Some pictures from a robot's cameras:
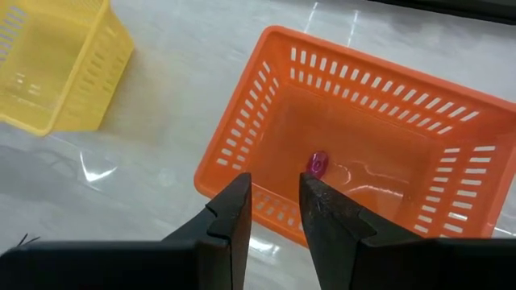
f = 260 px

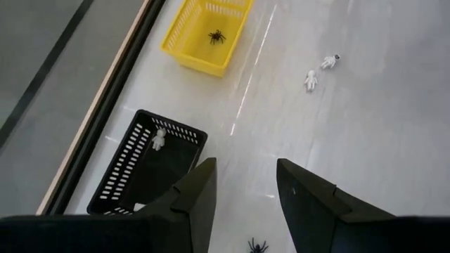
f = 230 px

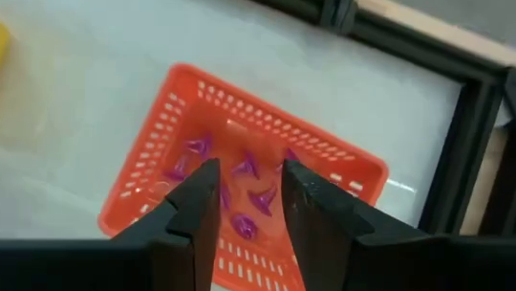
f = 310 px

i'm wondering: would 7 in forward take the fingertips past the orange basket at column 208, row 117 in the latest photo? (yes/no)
yes
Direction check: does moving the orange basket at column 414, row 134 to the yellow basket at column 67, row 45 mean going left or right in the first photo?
left
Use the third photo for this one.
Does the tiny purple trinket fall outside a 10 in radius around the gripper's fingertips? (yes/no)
no
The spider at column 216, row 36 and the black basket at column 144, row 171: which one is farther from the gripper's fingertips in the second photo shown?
spider
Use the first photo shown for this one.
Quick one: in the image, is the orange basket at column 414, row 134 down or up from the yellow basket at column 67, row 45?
down
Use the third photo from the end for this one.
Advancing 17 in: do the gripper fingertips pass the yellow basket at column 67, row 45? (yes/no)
yes
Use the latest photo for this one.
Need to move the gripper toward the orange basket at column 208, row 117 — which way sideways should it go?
left
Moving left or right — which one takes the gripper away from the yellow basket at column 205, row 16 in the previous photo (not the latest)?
right
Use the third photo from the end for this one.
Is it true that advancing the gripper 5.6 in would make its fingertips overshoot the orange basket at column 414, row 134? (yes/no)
yes
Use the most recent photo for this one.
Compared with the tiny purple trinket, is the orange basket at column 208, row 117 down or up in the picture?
up
